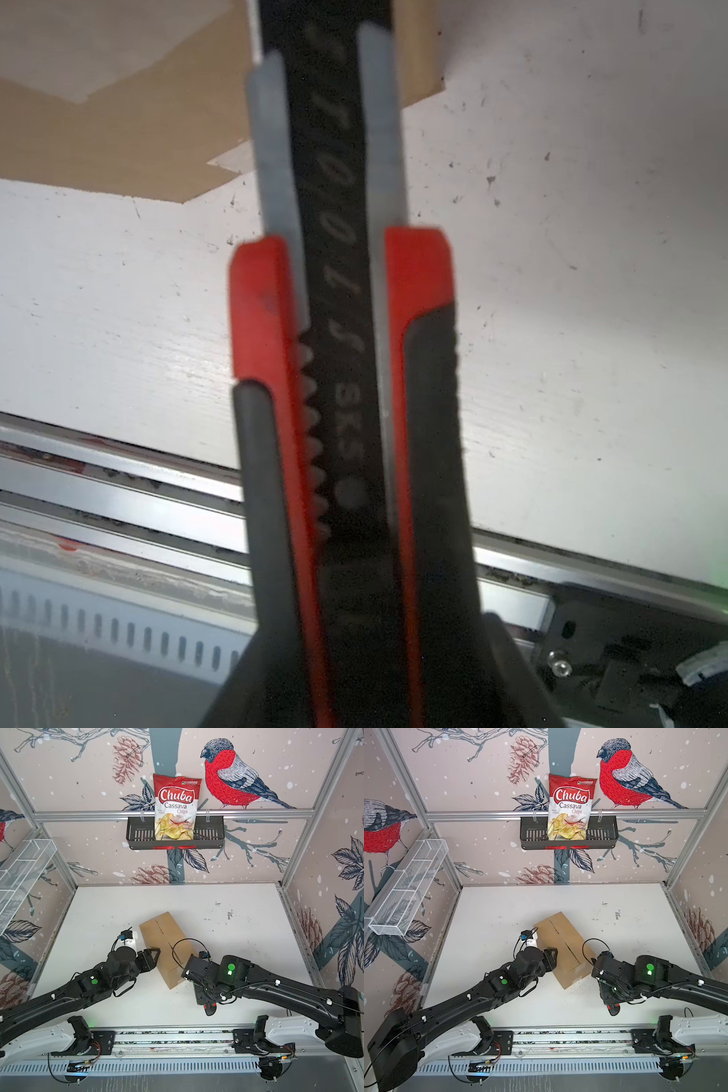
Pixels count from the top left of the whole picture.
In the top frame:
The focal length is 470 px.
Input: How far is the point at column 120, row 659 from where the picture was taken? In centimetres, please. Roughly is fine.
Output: That's 30 centimetres.
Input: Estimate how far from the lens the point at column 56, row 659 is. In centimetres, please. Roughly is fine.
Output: Its depth is about 31 centimetres.
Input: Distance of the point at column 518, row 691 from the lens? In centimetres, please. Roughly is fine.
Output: 6 centimetres.
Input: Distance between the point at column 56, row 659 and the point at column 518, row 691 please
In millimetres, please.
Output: Around 356 millimetres, point to point.
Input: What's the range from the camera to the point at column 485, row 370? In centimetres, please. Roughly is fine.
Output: The camera is 23 centimetres from the point at column 485, row 370.
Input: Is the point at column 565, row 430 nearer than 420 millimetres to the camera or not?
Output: Yes.
